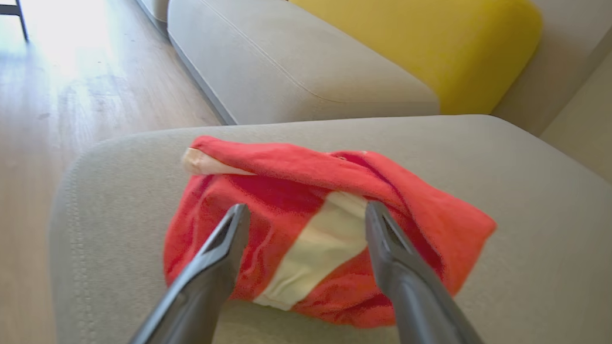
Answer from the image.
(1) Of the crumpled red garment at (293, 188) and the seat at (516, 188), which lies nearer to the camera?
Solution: That's the crumpled red garment.
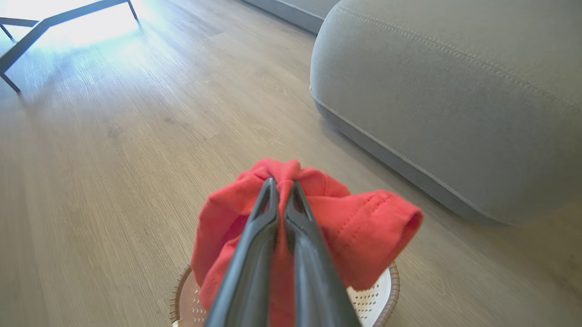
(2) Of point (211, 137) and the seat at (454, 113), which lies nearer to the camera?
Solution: That's the seat at (454, 113).
